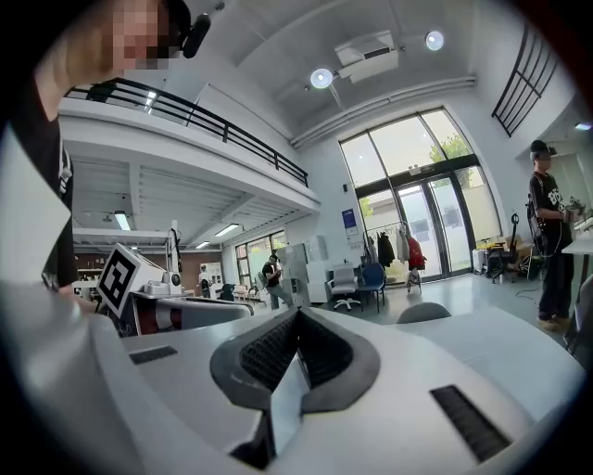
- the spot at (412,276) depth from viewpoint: 244.4 centimeters
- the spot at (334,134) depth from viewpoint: 377.0 centimeters
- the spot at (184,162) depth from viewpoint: 125.3 centimeters
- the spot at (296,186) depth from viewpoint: 299.7 centimeters
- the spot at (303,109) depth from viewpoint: 368.7 centimeters
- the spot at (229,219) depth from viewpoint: 381.3 centimeters
